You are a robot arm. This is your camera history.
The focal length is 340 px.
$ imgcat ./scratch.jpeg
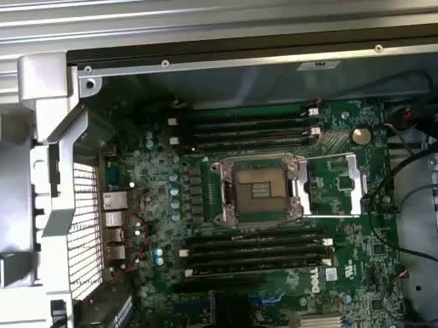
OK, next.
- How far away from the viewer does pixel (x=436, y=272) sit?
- Roughly 378 millimeters
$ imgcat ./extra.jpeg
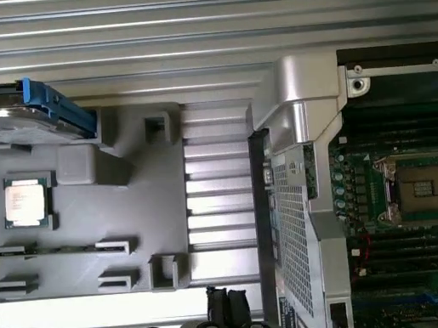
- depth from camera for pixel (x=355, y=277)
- Roughly 353 millimeters
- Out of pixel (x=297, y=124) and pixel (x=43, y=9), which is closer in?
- Pixel (x=297, y=124)
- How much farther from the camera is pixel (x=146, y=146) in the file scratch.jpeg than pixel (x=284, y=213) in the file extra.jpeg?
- 66 millimeters
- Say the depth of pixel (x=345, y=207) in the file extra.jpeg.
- Roughly 363 millimeters
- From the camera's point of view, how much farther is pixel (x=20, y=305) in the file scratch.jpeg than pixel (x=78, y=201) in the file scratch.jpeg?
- Roughly 112 millimeters
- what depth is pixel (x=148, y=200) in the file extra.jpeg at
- Roughly 365 millimeters
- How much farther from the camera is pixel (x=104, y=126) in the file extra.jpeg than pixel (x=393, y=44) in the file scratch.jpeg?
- 116 millimeters
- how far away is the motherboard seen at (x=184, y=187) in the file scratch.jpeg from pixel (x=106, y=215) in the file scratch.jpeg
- Roughly 85 millimeters
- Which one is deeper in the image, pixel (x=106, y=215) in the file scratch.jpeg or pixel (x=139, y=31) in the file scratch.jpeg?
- Pixel (x=139, y=31) in the file scratch.jpeg
